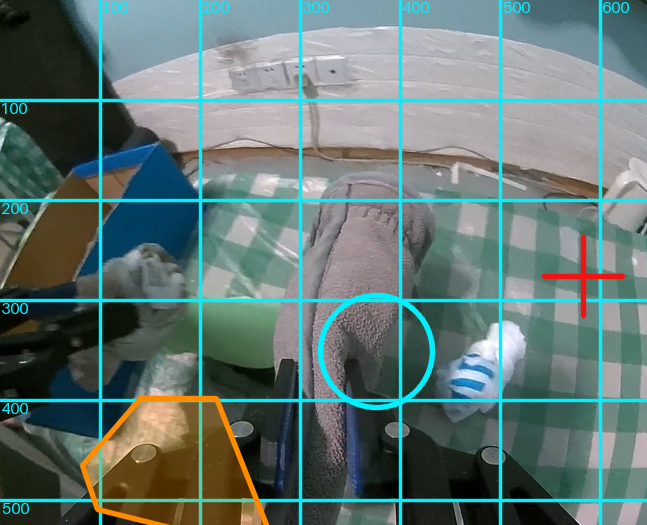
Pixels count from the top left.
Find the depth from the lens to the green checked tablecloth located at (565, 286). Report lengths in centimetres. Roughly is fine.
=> 26 cm
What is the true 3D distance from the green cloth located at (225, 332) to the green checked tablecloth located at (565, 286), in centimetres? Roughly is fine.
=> 32 cm
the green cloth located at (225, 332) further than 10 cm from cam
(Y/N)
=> Y
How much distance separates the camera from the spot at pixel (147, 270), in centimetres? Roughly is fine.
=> 14 cm
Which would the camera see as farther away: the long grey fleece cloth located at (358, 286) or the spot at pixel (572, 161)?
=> the spot at pixel (572, 161)
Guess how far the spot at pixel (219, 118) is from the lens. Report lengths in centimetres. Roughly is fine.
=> 93 cm
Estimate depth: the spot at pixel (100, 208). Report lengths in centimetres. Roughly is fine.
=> 42 cm
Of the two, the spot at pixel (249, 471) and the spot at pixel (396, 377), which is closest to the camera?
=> the spot at pixel (249, 471)
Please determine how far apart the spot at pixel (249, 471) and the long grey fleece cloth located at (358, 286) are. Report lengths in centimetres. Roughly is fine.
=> 9 cm
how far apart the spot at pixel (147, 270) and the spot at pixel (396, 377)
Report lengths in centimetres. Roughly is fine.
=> 21 cm
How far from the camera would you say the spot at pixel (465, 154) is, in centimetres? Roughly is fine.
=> 81 cm
